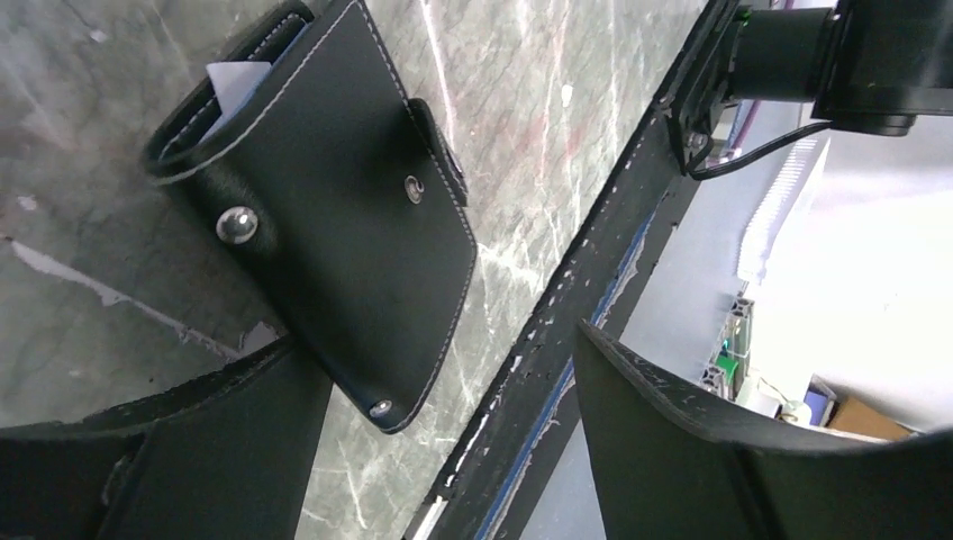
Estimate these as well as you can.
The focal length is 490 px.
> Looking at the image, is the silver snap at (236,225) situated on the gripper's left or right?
left
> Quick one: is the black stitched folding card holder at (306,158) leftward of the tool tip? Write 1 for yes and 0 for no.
1
